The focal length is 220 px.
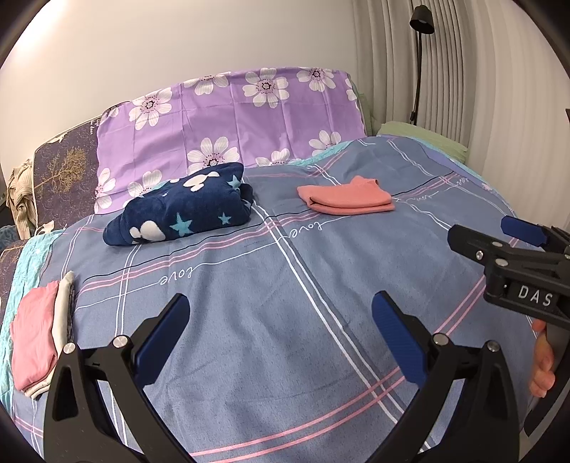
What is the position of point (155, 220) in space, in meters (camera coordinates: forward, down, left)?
(0.405, -0.023, 0.266)

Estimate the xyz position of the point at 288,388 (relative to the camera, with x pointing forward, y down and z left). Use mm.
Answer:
(187, 163, -7)

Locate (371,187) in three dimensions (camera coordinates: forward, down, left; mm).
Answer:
(463, -100, -203)

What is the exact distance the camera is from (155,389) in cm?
17.5

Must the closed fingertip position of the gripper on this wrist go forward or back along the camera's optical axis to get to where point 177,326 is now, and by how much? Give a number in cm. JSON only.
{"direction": "back", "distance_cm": 4.0}

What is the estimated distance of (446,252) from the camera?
0.296 meters

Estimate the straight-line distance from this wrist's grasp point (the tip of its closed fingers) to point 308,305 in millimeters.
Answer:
160

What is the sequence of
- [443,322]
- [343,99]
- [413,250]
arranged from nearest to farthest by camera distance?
[443,322] < [413,250] < [343,99]

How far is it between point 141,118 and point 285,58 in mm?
871

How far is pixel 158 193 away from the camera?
478 millimetres

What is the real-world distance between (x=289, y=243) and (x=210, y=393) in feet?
0.865

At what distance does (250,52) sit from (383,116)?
0.942 m

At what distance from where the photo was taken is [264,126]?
3.157 ft

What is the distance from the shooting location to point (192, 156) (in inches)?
34.52

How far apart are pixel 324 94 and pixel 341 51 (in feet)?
1.724

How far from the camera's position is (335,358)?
0.687ft

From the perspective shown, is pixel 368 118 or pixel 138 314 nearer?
pixel 138 314

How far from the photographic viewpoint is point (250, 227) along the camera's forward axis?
16.87 inches

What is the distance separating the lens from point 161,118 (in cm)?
81.1

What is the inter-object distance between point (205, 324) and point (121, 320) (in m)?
0.154

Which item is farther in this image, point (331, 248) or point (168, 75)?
point (168, 75)

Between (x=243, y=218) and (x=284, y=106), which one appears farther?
(x=284, y=106)

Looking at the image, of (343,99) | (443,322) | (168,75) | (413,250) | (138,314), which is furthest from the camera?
(343,99)

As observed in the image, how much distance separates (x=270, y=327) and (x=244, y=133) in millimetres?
910

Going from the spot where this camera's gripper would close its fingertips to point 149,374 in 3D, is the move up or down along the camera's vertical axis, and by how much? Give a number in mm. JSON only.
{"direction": "down", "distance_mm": 20}

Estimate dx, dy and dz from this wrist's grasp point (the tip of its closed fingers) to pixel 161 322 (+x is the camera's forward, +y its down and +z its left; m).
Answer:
(-0.053, 0.004, 0.051)

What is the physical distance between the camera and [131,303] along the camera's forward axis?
0.285 m
